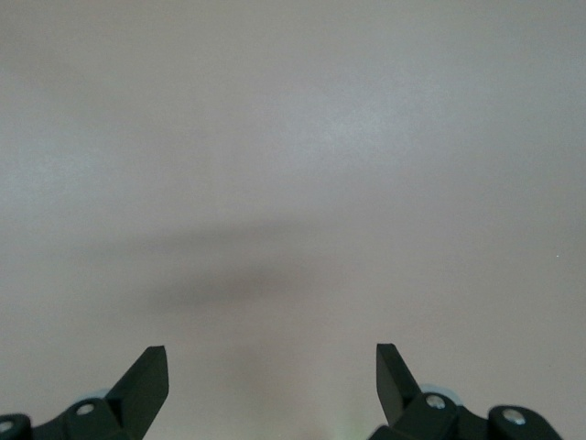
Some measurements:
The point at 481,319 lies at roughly 24.5 in from the camera.
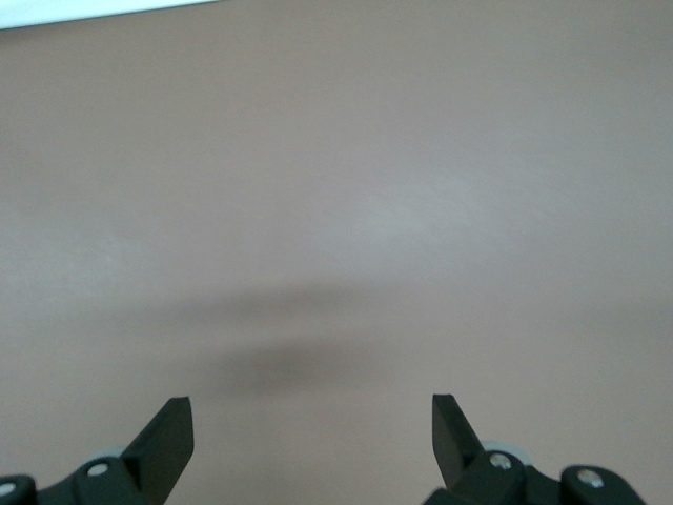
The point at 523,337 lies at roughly 17.1 in from the camera.
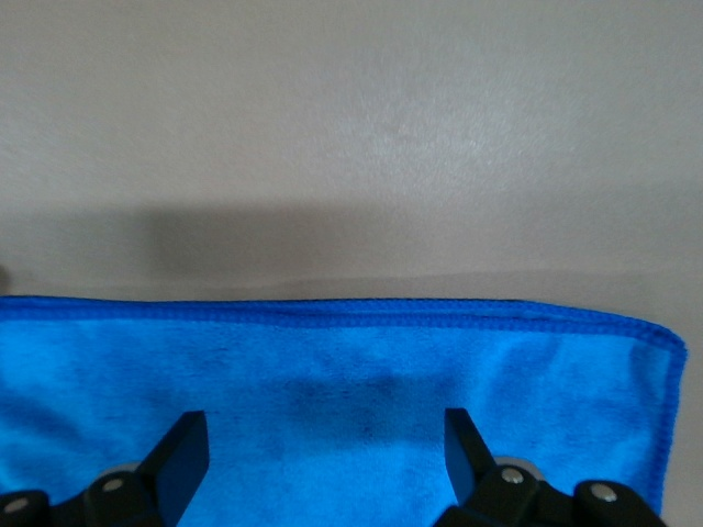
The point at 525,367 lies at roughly 7.1 in from the camera.
